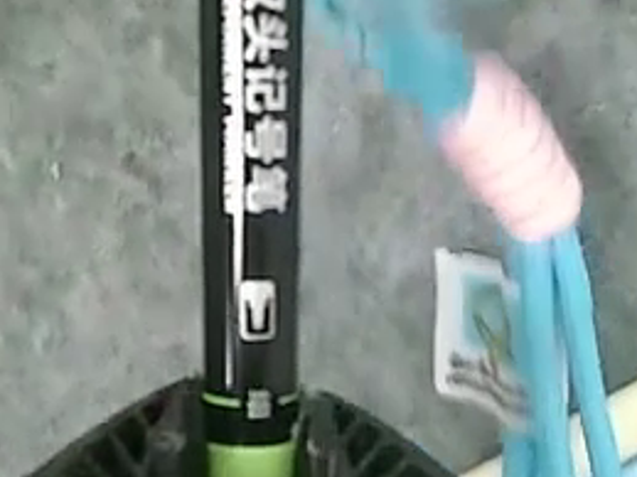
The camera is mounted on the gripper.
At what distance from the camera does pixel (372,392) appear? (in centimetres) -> 21.4
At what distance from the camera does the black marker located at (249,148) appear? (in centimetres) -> 12.0
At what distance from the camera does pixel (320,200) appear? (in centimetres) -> 20.8
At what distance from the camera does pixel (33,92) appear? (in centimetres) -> 20.3
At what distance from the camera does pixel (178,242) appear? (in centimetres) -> 20.8
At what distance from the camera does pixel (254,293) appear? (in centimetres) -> 12.3
